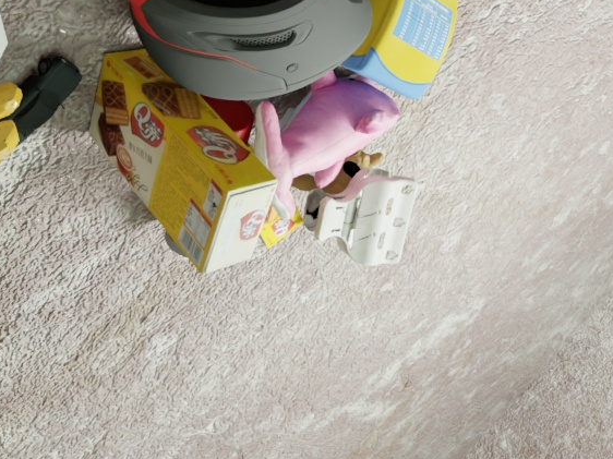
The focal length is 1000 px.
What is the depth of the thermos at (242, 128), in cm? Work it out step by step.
Edge pixels: (229, 100), (185, 255)
True size parallel to the image plane ≈ 18.9 cm
Size in pixels = √((229 − 185)² + (255 − 100)²) = 161 px
Distance from the camera = focal length × true size / size in pixels = 1000 × 18.9 / 161 = 117.4 cm
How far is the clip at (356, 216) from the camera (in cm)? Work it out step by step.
Edge pixels: (303, 218), (411, 218)
True size parallel to the image plane ≈ 14.3 cm
Size in pixels = 411 − 303 = 108 px
Distance from the camera = focal length × true size / size in pixels = 1000 × 14.3 / 108 = 132.4 cm
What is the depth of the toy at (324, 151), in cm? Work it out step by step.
Edge pixels: (273, 204), (396, 103)
True size parallel to the image plane ≈ 19.4 cm
Size in pixels = √((396 − 273)² + (204 − 103)²) = 159 px
Distance from the camera = focal length × true size / size in pixels = 1000 × 19.4 / 159 = 122.0 cm
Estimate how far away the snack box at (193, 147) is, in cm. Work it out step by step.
Edge pixels: (102, 60), (255, 250)
True size parallel to the image plane ≈ 24.3 cm
Size in pixels = √((255 − 102)² + (250 − 60)²) = 244 px
Distance from the camera = focal length × true size / size in pixels = 1000 × 24.3 / 244 = 99.6 cm
